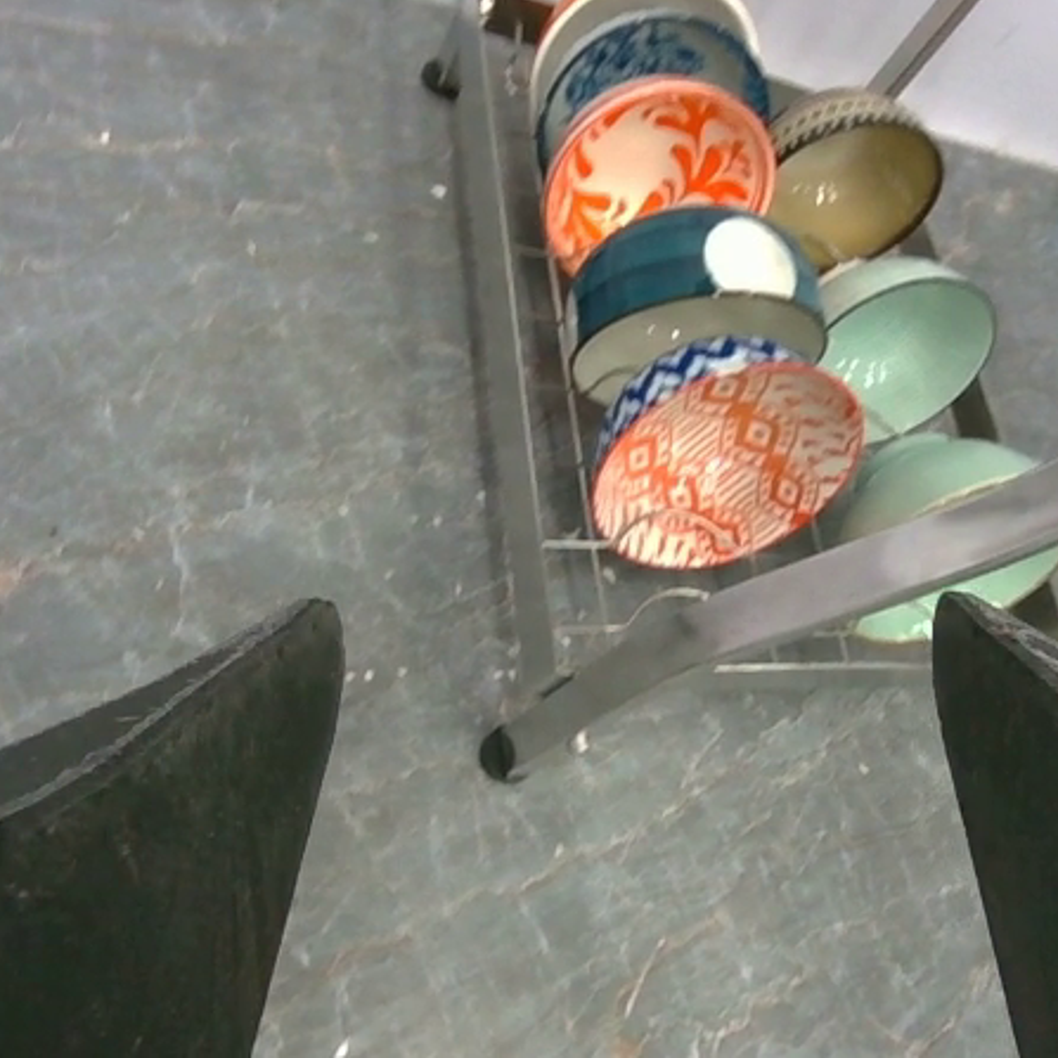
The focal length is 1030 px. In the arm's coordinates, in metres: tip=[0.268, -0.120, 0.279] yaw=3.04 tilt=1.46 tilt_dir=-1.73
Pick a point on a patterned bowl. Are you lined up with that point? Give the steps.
Patterned bowl: pixel (668, 140)
Spot straight below the gripper: (281, 916)
Gap right in the image ≈ 0.097 m
Gap up in the image ≈ 0.332 m
Image right, in the arm's axes = (cos(yaw), sin(yaw)) = (cos(3.04), sin(3.04)) = (-0.995, 0.101)
Image up, in the arm's axes = (-sin(yaw), cos(yaw)) = (-0.101, -0.995)
Move = gap right · image right + gap up · image up = 0.097 · (-0.995, 0.101) + 0.332 · (-0.101, -0.995) = (-0.130, -0.321) m
New position = tip + move = (0.268, -0.120) + (-0.130, -0.321) = (0.138, -0.441) m
Length of the move = √((-0.130)² + (-0.321)²) = 0.346 m
Lined up (within 0.02 m)? 0.346 ≥ 0.02, so no
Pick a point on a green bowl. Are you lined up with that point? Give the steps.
Green bowl: pixel (926, 472)
Spot straight below the gripper: (281, 916)
Gap right in the image ≈ 0.213 m
Gap up in the image ≈ 0.175 m
Image right, in the arm's axes = (cos(yaw), sin(yaw)) = (cos(3.04), sin(3.04)) = (-0.995, 0.101)
Image up, in the arm's axes = (-sin(yaw), cos(yaw)) = (-0.101, -0.995)
Move = gap right · image right + gap up · image up = 0.213 · (-0.995, 0.101) + 0.175 · (-0.101, -0.995) = (-0.230, -0.153) m
New position = tip + move = (0.268, -0.120) + (-0.230, -0.153) = (0.038, -0.273) m
Length of the move = √((-0.230)² + (-0.153)²) = 0.276 m
Lined up (within 0.02 m)? 0.276 ≥ 0.02, so no
